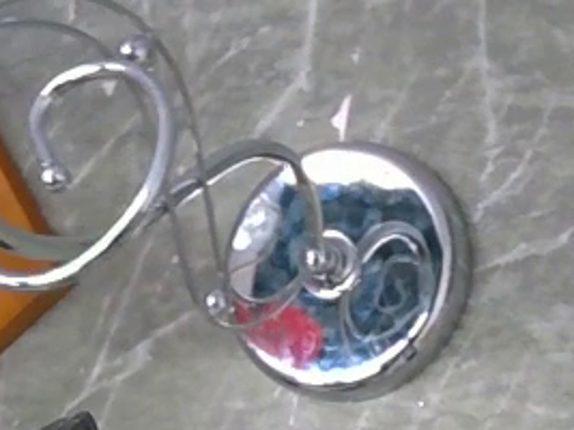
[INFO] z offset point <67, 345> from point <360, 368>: 0.121 m
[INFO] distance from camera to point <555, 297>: 0.476 m
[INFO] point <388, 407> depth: 0.504 m
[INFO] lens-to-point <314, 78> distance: 0.578 m
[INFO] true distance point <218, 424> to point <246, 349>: 0.051 m
